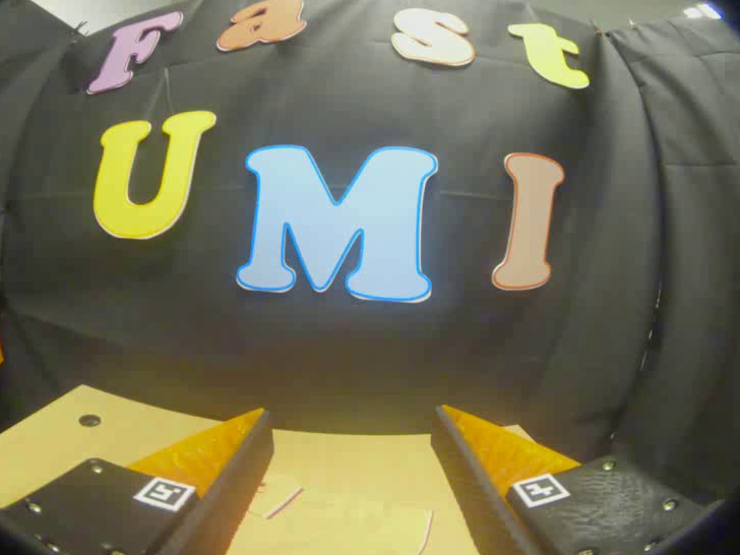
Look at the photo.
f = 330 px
At which pixel can you see the black cloth wall, and how far away, in inches? (x=331, y=357), 24.9 in
How far is the point at (x=563, y=289) from me, looking through this camera? 26.7 in
Please tell me the depth of the point at (x=518, y=195) as seen from the camera. 25.7 in
